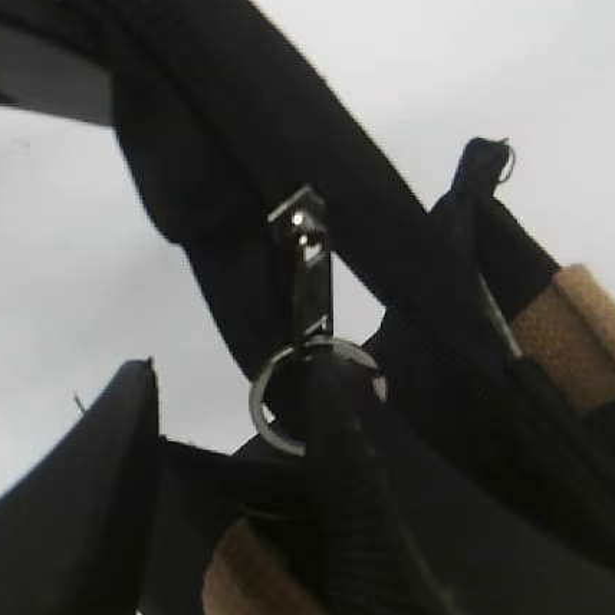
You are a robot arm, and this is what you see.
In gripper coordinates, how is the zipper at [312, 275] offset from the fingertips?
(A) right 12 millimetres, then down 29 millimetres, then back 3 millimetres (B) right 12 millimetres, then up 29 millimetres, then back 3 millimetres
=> (B) right 12 millimetres, then up 29 millimetres, then back 3 millimetres
